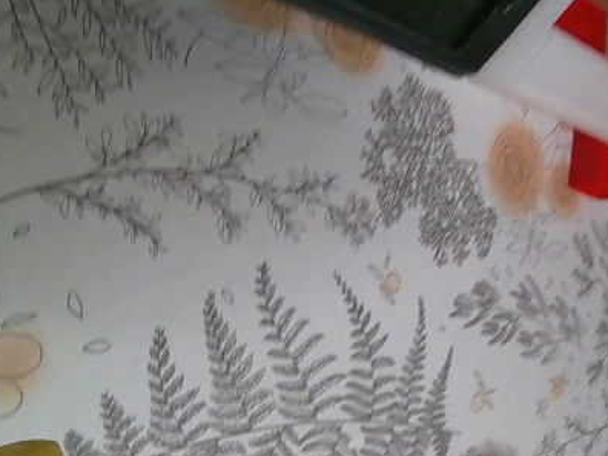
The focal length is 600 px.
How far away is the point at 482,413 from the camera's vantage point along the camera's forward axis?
0.249 metres

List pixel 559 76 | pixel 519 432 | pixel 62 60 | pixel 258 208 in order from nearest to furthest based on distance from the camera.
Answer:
pixel 62 60 < pixel 258 208 < pixel 559 76 < pixel 519 432

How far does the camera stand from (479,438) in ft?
0.814

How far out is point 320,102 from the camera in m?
0.201

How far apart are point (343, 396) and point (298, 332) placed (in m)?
0.030

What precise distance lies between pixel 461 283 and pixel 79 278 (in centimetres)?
14.9

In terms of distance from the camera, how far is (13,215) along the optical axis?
14.7 cm

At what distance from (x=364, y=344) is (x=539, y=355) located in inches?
4.44

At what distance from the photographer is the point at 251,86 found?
0.608ft

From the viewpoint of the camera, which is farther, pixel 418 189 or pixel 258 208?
pixel 418 189

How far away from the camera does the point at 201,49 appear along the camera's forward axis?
6.92 inches

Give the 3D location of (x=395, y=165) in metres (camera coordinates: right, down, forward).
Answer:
(0.034, -0.023, 0.220)

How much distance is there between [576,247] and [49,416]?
0.251 m

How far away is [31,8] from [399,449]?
0.184 meters

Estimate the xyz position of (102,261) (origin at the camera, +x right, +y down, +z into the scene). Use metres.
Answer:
(-0.052, 0.009, 0.159)

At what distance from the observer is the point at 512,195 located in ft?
0.864

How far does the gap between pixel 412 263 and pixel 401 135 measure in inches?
1.89

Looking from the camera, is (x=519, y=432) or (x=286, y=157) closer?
(x=286, y=157)

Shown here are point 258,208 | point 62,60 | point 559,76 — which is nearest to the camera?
point 62,60

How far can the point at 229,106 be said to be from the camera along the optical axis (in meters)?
0.181

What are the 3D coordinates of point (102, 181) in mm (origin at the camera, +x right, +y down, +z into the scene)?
(-52, -12, 159)

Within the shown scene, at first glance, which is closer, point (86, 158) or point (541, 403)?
point (86, 158)

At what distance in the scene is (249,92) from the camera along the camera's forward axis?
7.28 inches
